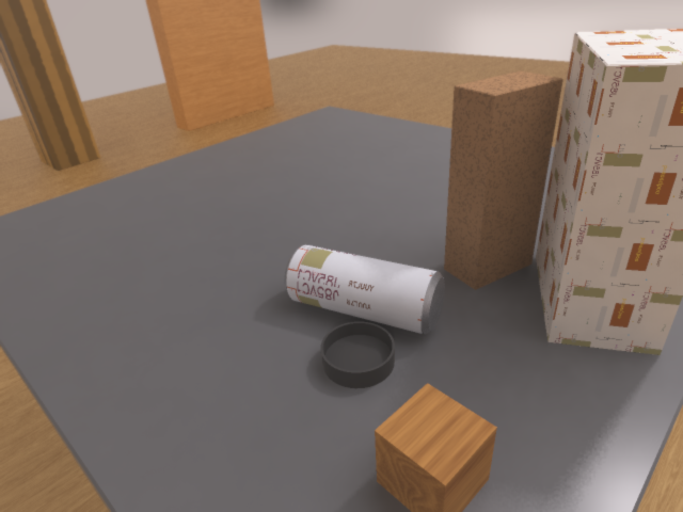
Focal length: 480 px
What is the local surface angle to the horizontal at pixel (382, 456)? 90°
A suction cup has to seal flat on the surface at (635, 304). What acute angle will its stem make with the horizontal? 0°
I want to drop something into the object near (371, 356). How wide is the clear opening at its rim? 5.4cm
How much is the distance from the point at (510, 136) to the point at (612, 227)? 10.9cm
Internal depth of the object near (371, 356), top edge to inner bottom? 1.2cm
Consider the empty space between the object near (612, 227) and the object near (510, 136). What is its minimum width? 0.5cm
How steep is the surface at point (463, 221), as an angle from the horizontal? 90°
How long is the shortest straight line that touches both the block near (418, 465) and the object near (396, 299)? 8.3cm
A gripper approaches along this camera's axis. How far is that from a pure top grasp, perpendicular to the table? 58°
